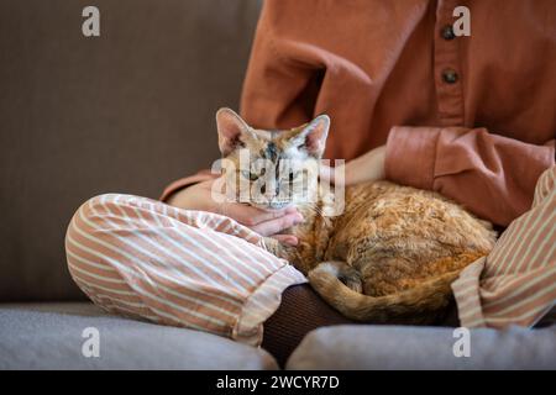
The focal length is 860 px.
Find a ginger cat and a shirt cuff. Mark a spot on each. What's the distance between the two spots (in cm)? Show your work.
Ginger cat: at (360, 240), depth ~ 97.3 cm
Shirt cuff: at (412, 156), depth ~ 105.8 cm
Gap in the image plane ~ 12.3 cm
Depth gap = 105.8 - 97.3 = 8.5 cm
Total distance = sqrt(gap in the image plane**2 + depth gap**2) = sqrt(12.3**2 + 8.5**2) = 15.0 cm
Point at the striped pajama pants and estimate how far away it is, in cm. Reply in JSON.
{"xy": [174, 266], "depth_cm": 87.4}
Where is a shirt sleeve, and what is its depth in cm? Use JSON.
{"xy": [185, 183], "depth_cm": 111.9}
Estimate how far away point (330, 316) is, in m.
0.874
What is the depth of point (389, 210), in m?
0.987
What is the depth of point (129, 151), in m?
1.202
